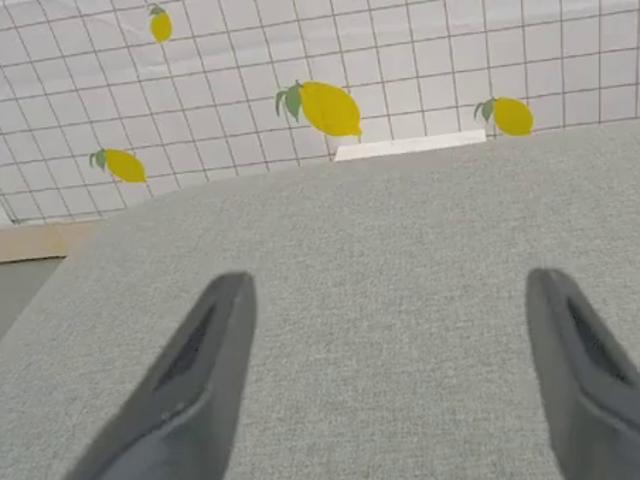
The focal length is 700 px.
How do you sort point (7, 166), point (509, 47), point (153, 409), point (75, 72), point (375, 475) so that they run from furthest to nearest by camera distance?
point (7, 166)
point (75, 72)
point (509, 47)
point (375, 475)
point (153, 409)

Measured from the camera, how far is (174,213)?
0.490 metres

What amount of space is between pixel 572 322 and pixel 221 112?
0.945 metres

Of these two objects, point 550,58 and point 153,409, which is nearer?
point 153,409

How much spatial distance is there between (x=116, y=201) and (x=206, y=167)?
0.161 metres

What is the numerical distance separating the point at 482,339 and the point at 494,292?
0.103 ft

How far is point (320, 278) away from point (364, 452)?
0.389ft

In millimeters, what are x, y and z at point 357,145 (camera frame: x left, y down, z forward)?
(-55, -138, 995)

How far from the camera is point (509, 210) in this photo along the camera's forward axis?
37.7cm

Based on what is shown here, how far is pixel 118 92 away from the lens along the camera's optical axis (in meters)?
1.003

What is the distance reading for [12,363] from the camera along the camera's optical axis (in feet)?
1.290

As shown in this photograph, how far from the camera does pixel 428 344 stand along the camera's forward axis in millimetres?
302

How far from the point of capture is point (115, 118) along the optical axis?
1027 millimetres

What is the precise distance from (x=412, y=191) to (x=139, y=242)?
0.185 metres

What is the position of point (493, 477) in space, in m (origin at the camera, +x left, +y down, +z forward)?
(-0.062, 0.085, 0.242)

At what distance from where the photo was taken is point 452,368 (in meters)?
0.287

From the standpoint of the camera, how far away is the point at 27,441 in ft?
1.080

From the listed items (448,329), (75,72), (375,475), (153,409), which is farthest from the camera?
(75,72)

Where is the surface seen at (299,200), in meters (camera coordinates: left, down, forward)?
(0.013, -0.026, 0.451)

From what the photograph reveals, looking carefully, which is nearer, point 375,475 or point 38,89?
point 375,475

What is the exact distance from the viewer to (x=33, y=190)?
1.115m

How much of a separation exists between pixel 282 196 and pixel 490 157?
140 millimetres

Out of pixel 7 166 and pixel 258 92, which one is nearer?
pixel 258 92
